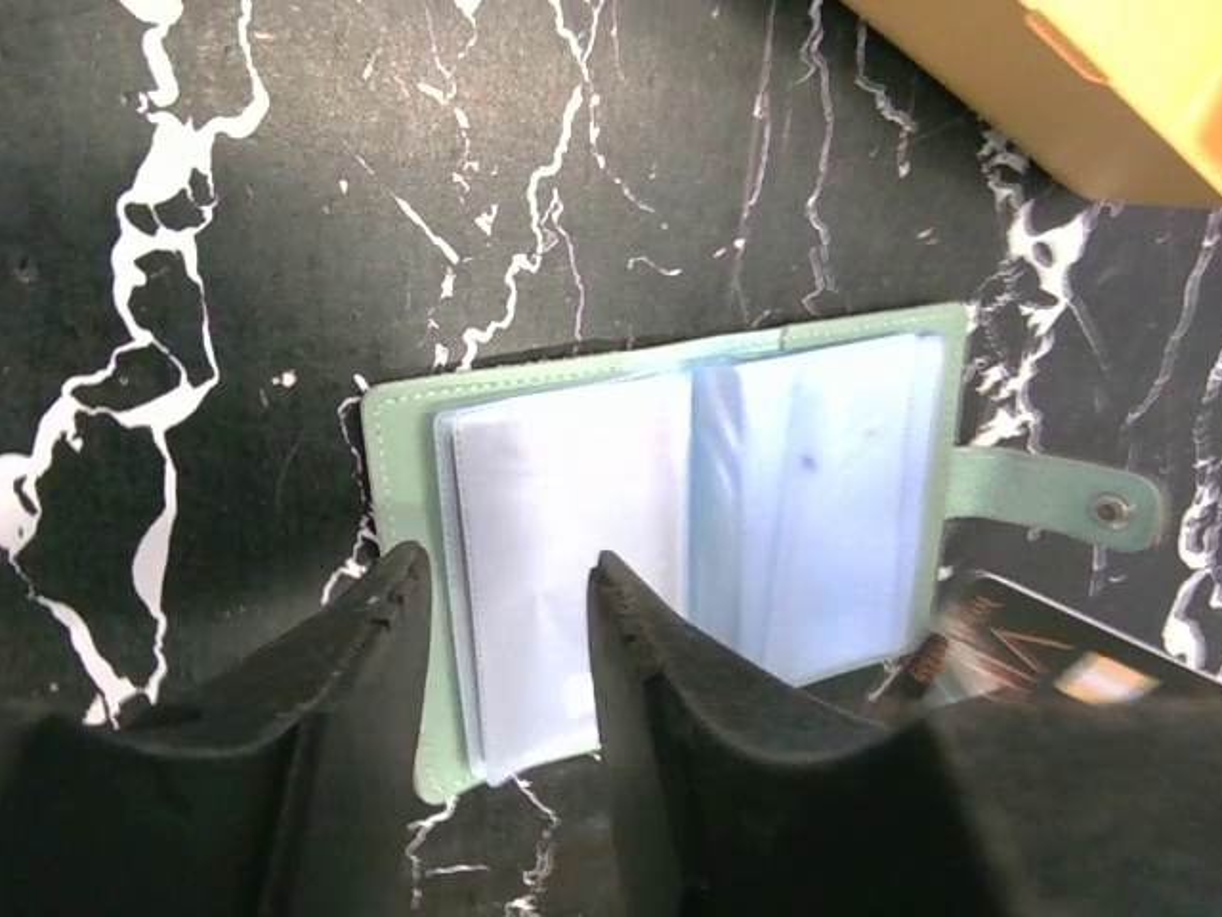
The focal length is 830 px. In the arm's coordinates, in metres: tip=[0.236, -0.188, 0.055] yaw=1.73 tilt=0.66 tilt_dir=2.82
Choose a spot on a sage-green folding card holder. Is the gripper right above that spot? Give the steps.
Sage-green folding card holder: at (1087, 501)
Where the gripper would land: (451, 501)
Gap right in the image ≈ 0.179 m
Gap up in the image ≈ -0.016 m
Image right, in the arm's axes = (cos(yaw), sin(yaw)) = (cos(1.73), sin(1.73)) = (-0.159, 0.987)
Image up, in the arm's axes = (-sin(yaw), cos(yaw)) = (-0.987, -0.159)
Move = gap right × image right + gap up × image up = 0.179 × (-0.159, 0.987) + (-0.016) × (-0.987, -0.159) = (-0.013, 0.179) m
Target = tip + move = (0.236, -0.188) + (-0.013, 0.179) = (0.223, -0.009) m
Length of the move = √((-0.013)² + 0.179²) = 0.179 m
Lined up (within 0.02 m)? 0.179 ≥ 0.02, so no
